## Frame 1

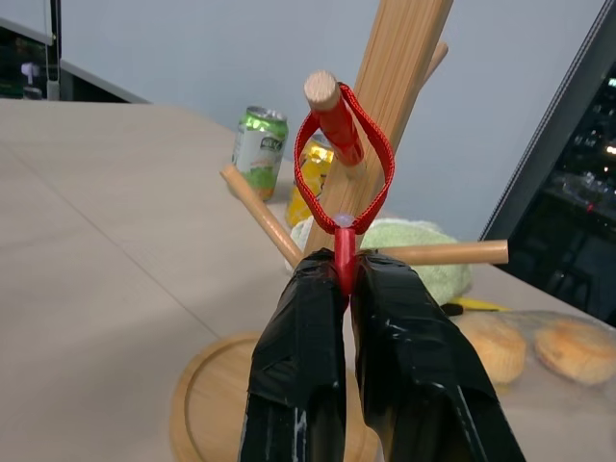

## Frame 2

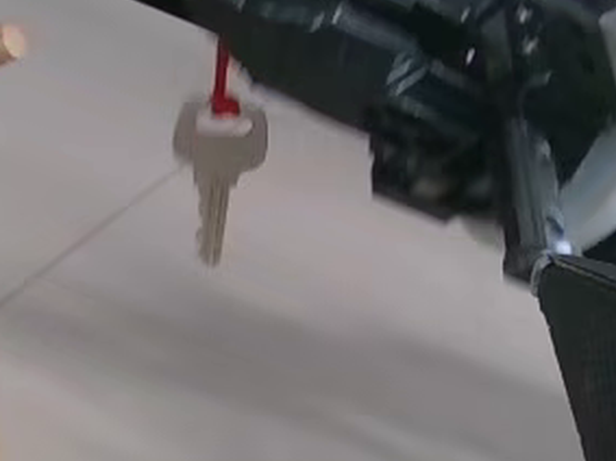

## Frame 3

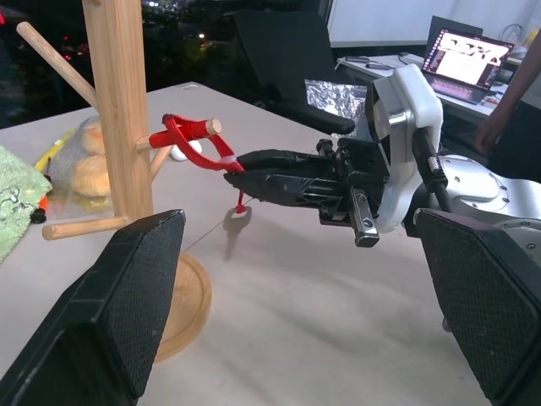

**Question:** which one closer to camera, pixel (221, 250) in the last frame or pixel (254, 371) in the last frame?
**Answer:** pixel (254, 371) in the last frame

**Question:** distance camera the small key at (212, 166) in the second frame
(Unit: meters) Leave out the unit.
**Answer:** 0.26

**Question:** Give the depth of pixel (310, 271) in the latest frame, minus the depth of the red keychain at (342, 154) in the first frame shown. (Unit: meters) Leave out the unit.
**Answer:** 0.26

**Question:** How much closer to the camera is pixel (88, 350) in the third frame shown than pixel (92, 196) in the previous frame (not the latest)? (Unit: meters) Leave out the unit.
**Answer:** 0.45

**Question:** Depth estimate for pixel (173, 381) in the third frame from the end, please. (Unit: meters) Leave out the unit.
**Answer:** 0.24

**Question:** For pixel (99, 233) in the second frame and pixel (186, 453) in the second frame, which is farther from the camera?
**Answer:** pixel (99, 233) in the second frame

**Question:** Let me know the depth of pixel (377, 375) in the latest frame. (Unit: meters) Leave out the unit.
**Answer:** 0.30

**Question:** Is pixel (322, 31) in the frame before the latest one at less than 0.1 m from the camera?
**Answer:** no

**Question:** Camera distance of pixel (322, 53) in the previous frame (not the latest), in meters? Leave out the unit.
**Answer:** 0.20

